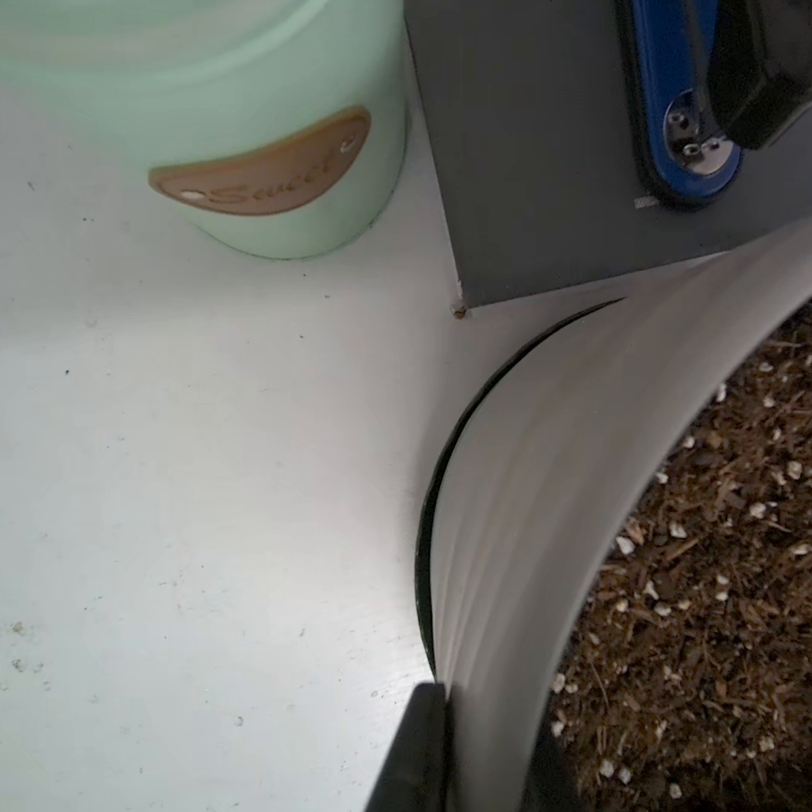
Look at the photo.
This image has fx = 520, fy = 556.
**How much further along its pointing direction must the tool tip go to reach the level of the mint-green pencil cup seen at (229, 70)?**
The mint-green pencil cup seen at (229, 70) is 0.046 meters ahead.

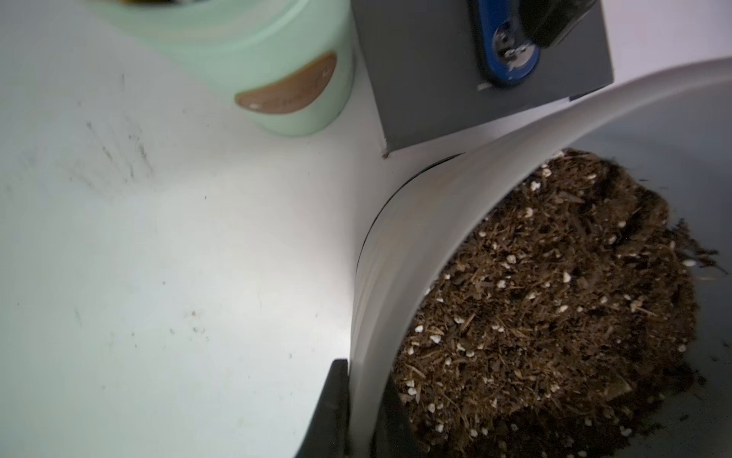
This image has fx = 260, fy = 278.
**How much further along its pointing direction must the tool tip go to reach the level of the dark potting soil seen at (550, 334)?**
The dark potting soil seen at (550, 334) is 0.056 meters ahead.

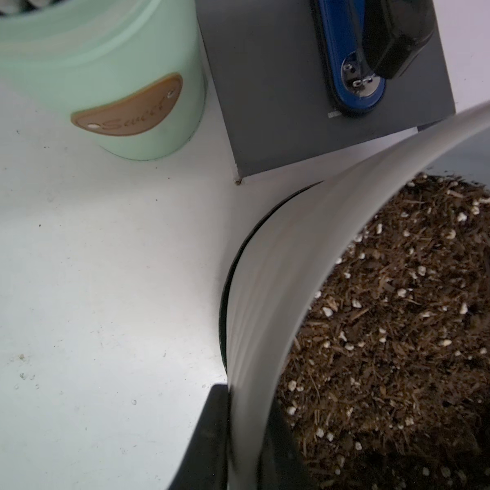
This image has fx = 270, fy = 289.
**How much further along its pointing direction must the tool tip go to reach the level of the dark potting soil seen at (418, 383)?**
The dark potting soil seen at (418, 383) is 0.041 meters ahead.

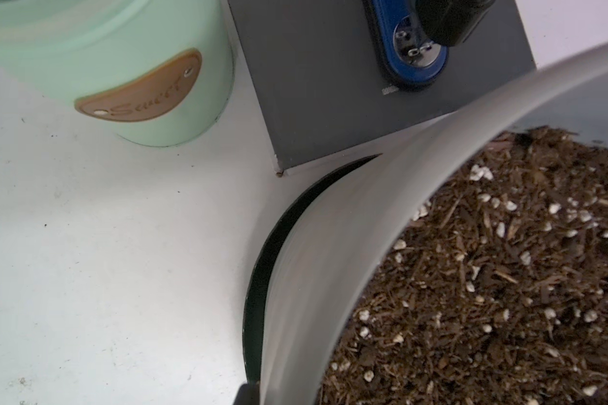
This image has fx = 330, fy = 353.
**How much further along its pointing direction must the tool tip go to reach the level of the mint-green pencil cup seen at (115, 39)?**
The mint-green pencil cup seen at (115, 39) is 0.052 meters ahead.

